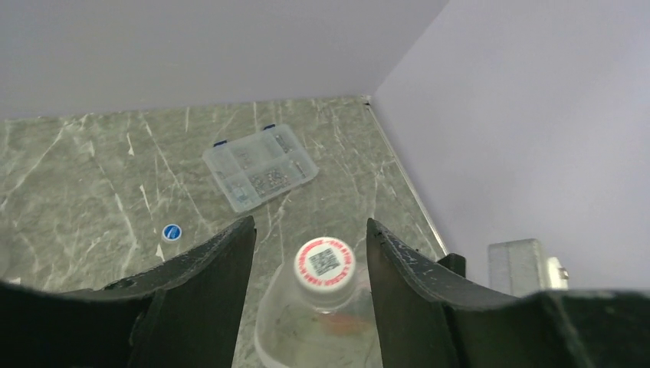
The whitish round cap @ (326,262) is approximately three centimetres in width.
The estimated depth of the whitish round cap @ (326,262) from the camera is fifteen centimetres.
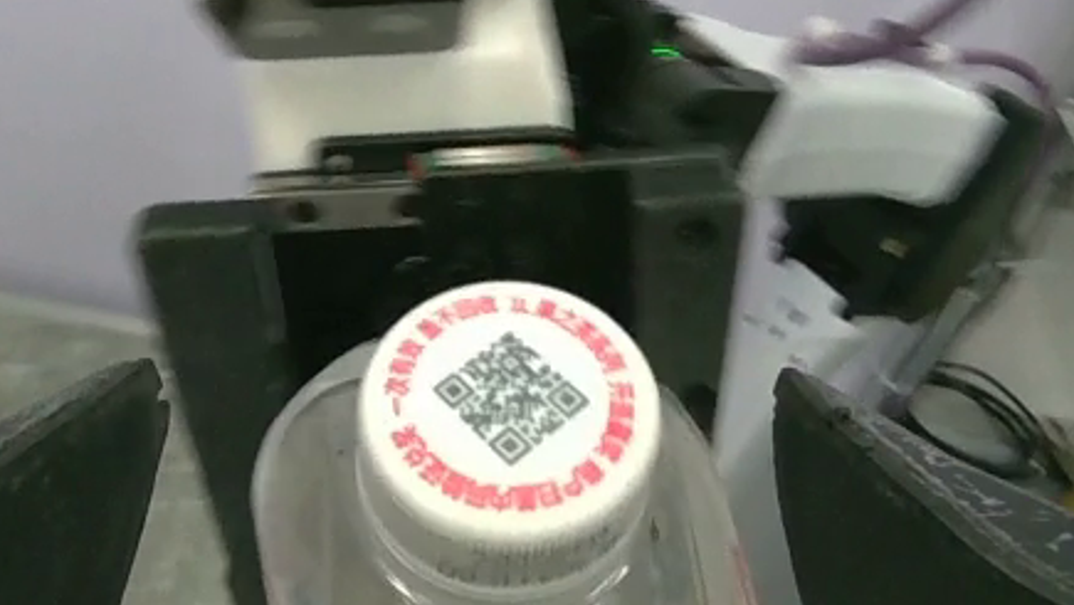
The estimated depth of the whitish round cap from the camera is ten centimetres.
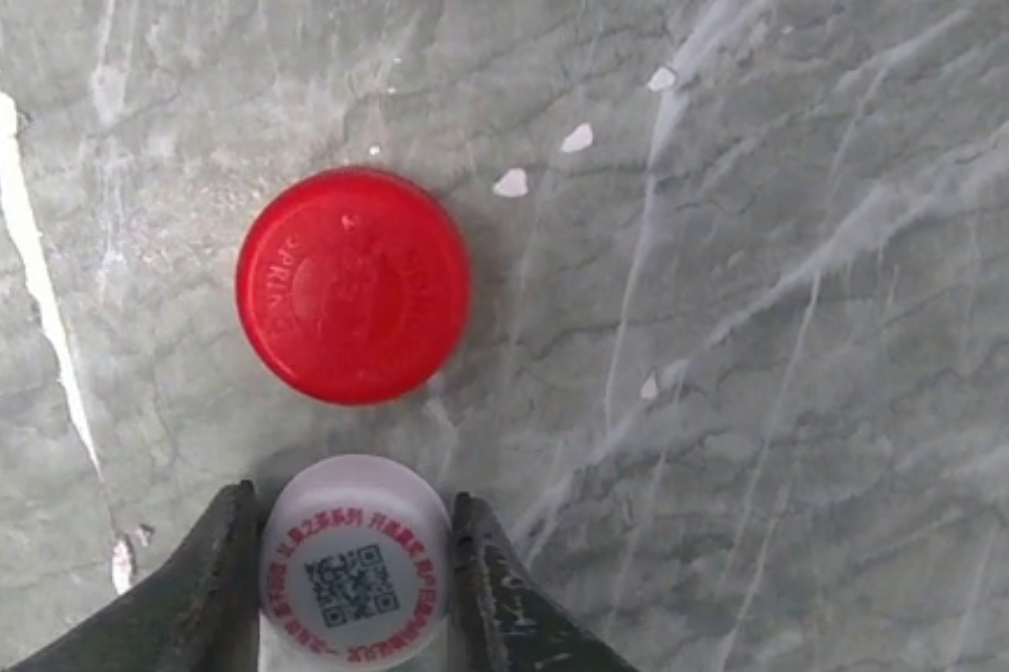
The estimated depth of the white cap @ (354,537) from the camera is thirteen centimetres.
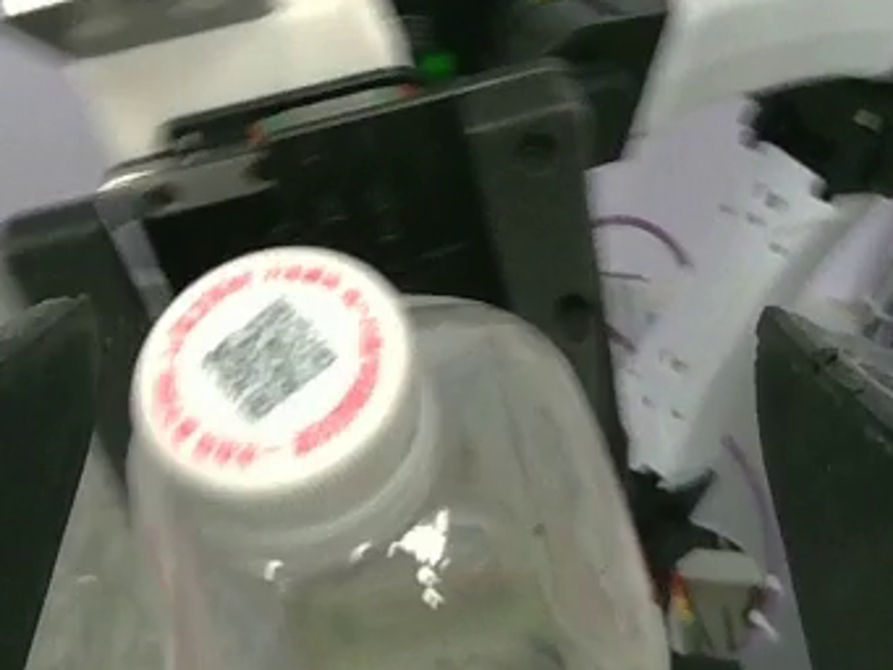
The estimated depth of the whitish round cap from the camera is eleven centimetres.
